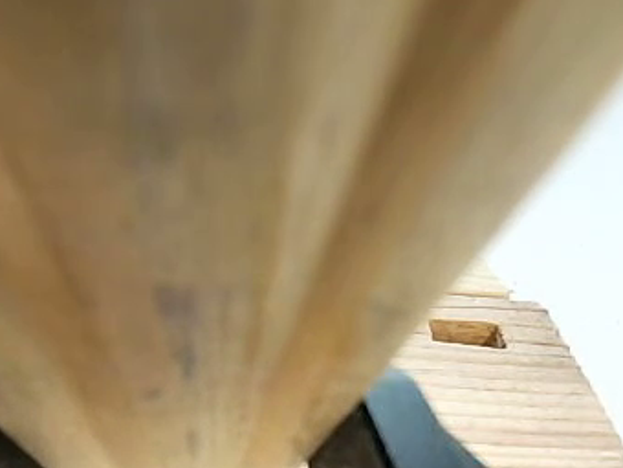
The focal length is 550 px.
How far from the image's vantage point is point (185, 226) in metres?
0.046

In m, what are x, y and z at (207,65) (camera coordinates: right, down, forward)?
(-0.007, -0.011, 0.040)

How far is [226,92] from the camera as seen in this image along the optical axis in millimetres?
41

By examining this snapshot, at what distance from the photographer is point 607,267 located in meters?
0.328

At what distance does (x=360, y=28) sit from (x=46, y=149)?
2.4 cm

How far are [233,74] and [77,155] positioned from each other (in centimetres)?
1.3

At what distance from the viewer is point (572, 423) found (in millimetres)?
169

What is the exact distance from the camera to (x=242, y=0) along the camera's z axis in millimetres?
39

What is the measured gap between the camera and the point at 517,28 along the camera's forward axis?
0.145 ft

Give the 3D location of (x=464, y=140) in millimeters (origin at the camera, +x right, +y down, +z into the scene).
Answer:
(11, -7, 47)

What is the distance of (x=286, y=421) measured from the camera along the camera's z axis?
0.220 ft

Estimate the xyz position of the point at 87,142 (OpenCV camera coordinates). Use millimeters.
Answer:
(-16, -7, 40)

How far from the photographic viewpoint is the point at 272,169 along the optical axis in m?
0.045

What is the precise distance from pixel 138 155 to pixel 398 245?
24mm

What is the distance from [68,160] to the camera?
4.0 centimetres

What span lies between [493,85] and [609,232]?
340 mm
